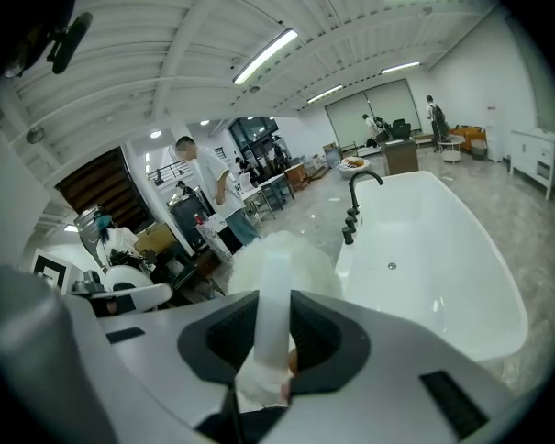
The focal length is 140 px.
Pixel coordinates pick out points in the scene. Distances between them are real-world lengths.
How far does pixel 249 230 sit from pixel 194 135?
8.497 m

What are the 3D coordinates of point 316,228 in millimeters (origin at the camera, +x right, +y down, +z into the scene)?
(578, 100, 1993)

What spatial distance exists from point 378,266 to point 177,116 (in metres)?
3.549

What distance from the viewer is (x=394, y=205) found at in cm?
112.2

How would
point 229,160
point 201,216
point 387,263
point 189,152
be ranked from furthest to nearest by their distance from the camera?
point 229,160
point 201,216
point 189,152
point 387,263

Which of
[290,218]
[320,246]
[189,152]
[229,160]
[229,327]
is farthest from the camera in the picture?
[229,160]

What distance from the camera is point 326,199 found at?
2802 mm

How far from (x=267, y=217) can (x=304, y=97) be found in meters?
4.274

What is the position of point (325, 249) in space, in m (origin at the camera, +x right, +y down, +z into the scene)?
(0.549, 0.321, 1.535)

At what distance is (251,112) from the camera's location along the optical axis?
328.1 centimetres

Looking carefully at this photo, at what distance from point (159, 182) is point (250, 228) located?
26.282 feet

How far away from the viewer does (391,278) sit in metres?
0.767

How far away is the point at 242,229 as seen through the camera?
1504mm

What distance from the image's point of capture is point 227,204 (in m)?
1.382

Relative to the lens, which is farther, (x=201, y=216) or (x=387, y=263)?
(x=201, y=216)

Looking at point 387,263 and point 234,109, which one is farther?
point 234,109

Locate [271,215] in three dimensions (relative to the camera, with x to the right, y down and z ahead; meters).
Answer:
(-0.161, -0.173, 3.483)

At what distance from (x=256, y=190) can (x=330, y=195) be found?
1583mm

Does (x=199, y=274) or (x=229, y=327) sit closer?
(x=229, y=327)

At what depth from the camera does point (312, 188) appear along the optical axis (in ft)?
13.032

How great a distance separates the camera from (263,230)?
2800 mm

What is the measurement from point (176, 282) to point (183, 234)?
1.051m

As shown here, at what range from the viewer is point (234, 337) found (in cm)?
6.7
